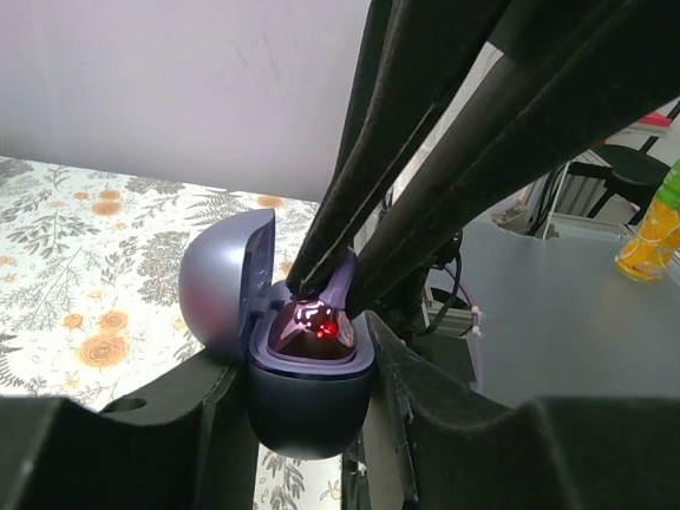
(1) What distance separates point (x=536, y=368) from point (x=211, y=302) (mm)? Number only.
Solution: 506
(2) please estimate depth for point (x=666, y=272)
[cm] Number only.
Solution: 74.6
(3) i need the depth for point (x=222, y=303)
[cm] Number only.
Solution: 8.6
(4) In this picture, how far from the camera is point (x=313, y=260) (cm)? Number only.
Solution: 9.1
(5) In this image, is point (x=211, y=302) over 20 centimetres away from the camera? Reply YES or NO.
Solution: NO
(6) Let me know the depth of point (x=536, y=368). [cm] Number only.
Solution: 51.7
